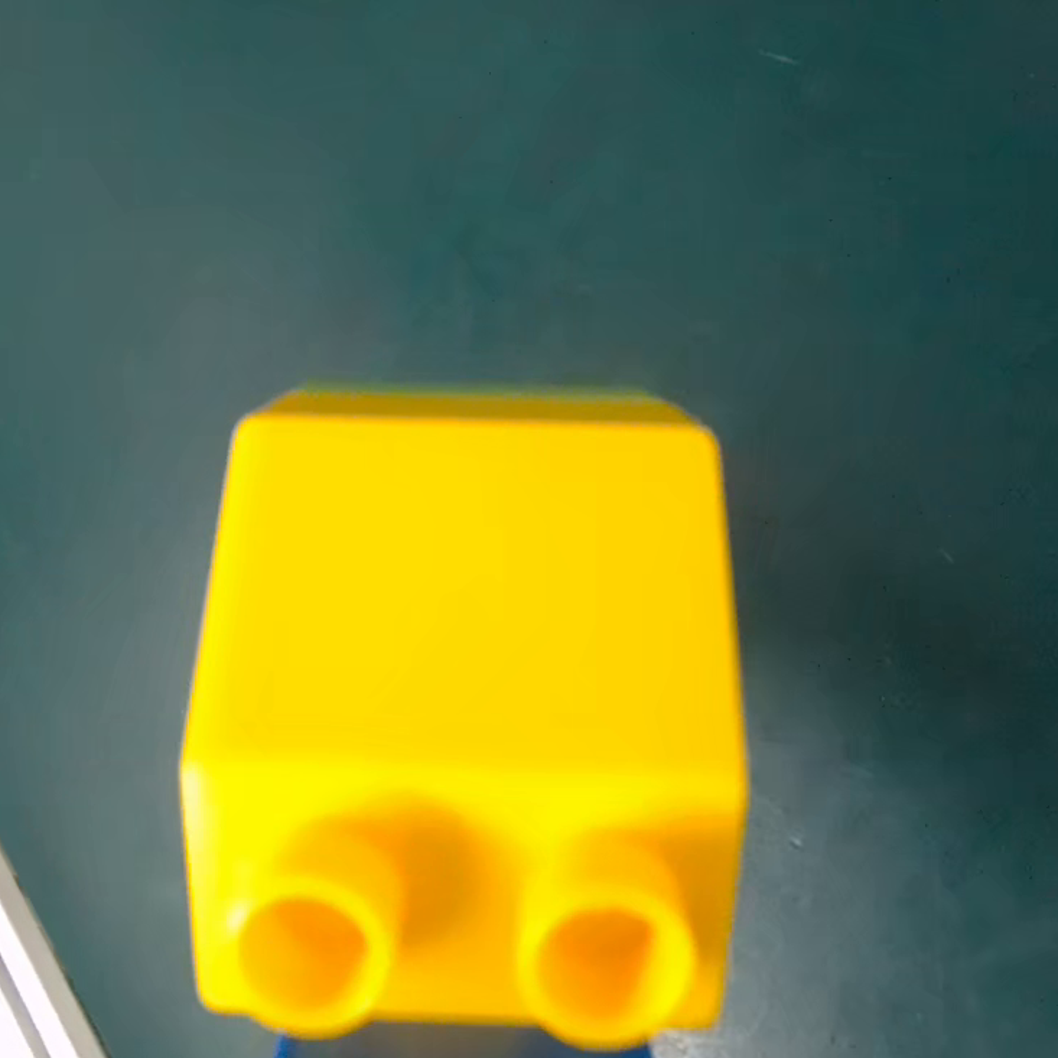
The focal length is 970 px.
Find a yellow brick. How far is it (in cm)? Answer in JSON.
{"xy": [464, 748], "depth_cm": 7.2}
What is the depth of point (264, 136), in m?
0.29
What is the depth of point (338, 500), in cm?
8.3
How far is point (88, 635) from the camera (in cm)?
31.5
